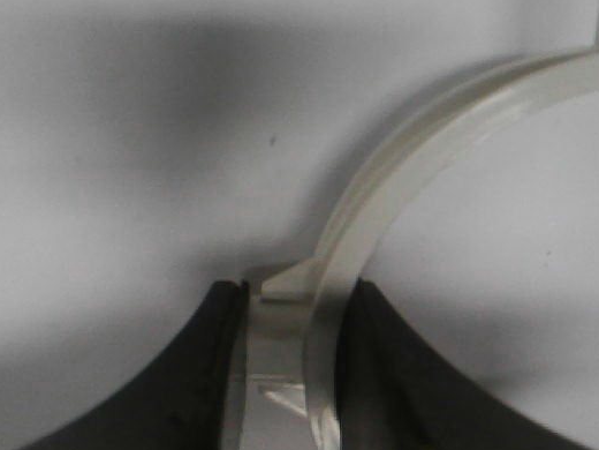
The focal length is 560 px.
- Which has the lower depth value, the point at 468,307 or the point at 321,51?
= point at 321,51
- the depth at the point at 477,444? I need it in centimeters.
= 6.6
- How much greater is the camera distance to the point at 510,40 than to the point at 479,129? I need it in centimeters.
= 3.0
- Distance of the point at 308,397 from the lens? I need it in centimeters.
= 12.4
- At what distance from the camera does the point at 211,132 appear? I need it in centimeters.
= 12.6
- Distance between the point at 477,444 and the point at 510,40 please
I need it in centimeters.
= 10.8
